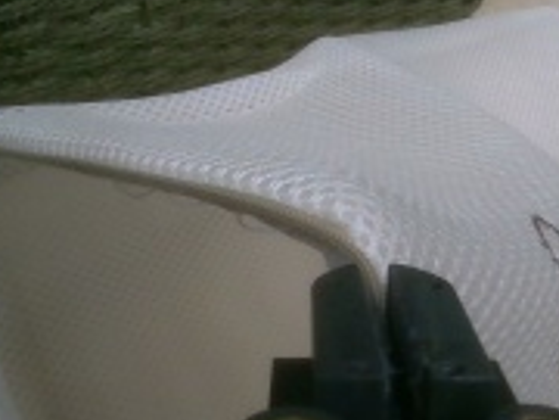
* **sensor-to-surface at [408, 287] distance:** 94 mm
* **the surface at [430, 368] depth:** 74 mm
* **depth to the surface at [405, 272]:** 102 mm
